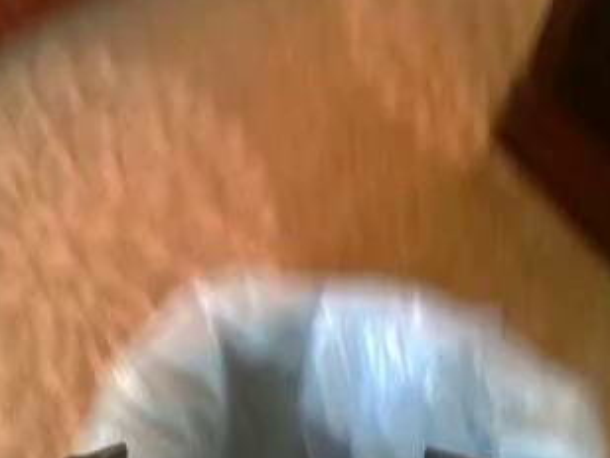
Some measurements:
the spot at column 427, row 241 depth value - 72.9 cm.
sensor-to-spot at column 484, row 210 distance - 75.6 cm.
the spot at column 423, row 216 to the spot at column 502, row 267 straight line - 9.4 cm.
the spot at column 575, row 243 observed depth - 73.4 cm.
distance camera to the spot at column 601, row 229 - 69.5 cm.
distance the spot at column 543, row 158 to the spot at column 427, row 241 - 14.2 cm.
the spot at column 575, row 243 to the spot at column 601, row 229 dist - 4.2 cm.
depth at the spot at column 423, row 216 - 74.5 cm.
